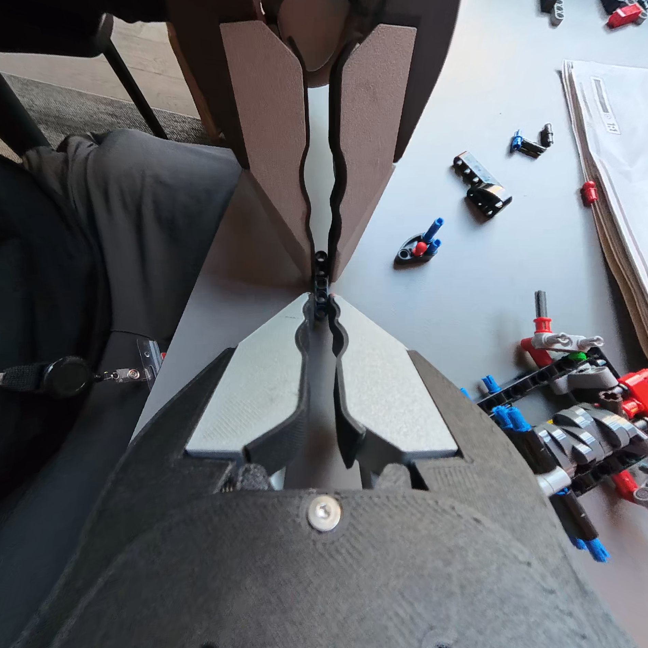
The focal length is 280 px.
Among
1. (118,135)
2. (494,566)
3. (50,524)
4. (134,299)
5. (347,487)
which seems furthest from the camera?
(118,135)

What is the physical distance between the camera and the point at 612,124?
19.4 centimetres

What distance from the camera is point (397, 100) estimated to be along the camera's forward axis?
0.10 meters

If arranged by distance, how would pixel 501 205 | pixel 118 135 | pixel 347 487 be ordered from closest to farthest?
pixel 347 487, pixel 501 205, pixel 118 135

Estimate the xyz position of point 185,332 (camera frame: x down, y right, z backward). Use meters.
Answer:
(0.005, -0.077, -0.151)

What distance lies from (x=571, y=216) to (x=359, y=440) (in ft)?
0.69

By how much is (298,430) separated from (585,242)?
8.42 inches

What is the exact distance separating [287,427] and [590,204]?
0.781 feet

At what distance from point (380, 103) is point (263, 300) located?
104 millimetres

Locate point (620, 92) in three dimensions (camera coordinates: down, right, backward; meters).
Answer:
(-0.171, 0.218, -0.205)

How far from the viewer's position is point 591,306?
16.4cm

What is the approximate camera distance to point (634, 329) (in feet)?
0.53

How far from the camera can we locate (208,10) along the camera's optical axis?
0.273 feet

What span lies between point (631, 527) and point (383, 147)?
211mm

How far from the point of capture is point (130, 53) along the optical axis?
1.11 meters

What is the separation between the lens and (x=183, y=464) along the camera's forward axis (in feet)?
0.20

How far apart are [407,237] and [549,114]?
151 millimetres

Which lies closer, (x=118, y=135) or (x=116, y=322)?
(x=116, y=322)

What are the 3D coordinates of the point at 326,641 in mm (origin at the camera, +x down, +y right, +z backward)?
(42, 0, -37)

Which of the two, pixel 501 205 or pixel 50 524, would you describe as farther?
pixel 50 524

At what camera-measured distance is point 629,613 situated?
12.6 cm

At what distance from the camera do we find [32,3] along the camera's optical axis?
0.20m

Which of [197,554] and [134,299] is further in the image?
[134,299]
